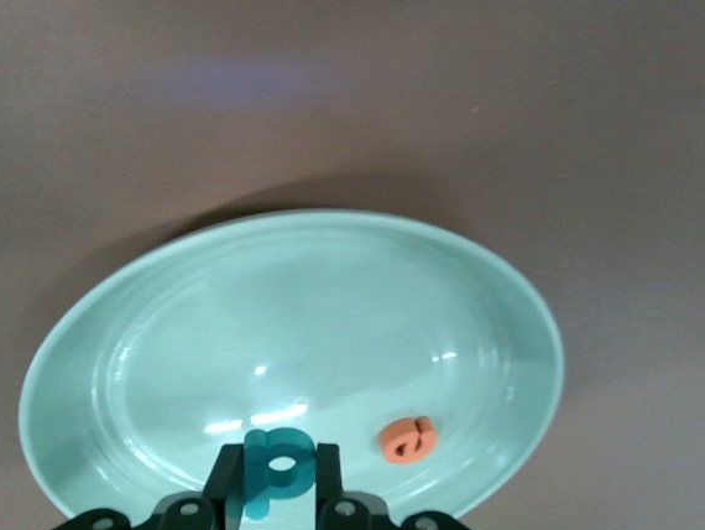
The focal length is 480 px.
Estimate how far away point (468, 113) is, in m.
0.140
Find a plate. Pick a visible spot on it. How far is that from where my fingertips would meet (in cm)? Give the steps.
Where the fingertips would meet: pixel (281, 473), depth ≈ 16.4 cm
Plate: pixel (333, 325), depth ≈ 17.6 cm
Ahead = object depth - fingertip depth = 17.6 - 16.4 = 1.2 cm
Right of the fingertips ≈ 1.8 cm
Down from the fingertips ≈ -5.0 cm
Straight-line distance = √(ahead² + right² + down²) = √(1.2² + 1.8² + (-5.0)²) = 5.4 cm
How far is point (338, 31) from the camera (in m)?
0.123
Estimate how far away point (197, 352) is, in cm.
17.4
